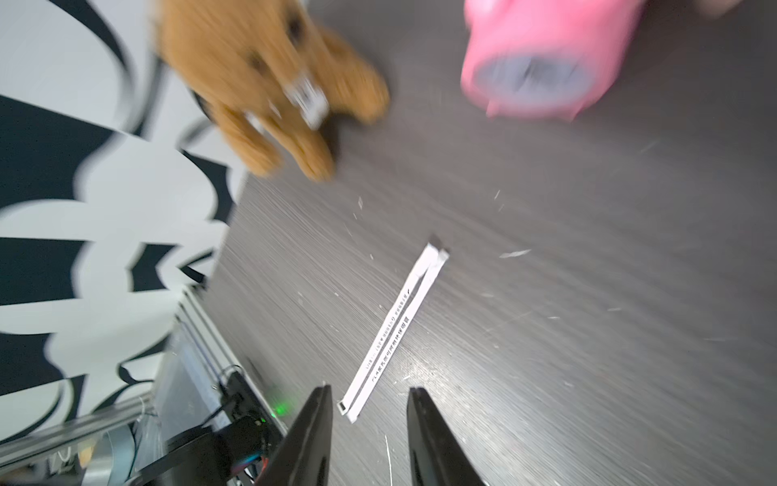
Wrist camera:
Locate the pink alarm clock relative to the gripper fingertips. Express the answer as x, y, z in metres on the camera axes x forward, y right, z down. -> (0.076, 0.109, -0.166)
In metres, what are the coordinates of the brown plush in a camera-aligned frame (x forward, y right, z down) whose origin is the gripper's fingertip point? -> (0.109, -0.100, -0.188)
